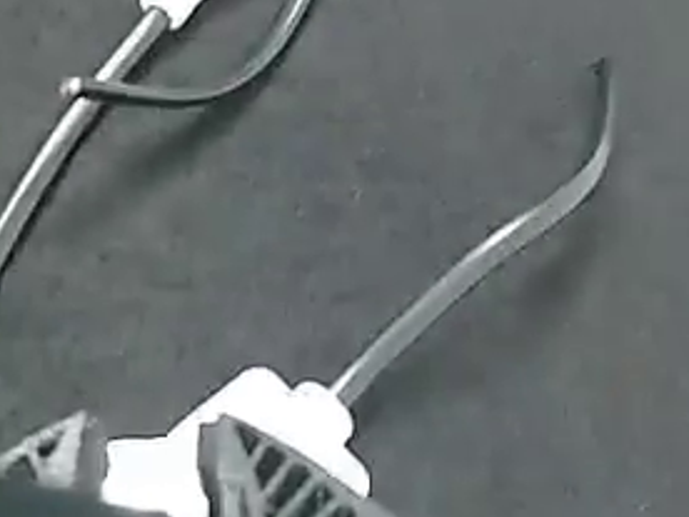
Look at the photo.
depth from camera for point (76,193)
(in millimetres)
Around 201 millimetres.
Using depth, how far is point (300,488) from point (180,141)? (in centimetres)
About 11 centimetres, straight-line.
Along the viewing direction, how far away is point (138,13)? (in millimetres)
It's about 224 millimetres away.
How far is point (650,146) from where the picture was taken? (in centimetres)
26 centimetres from the camera.
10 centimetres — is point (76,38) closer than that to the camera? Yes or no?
no
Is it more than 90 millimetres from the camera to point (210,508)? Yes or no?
yes
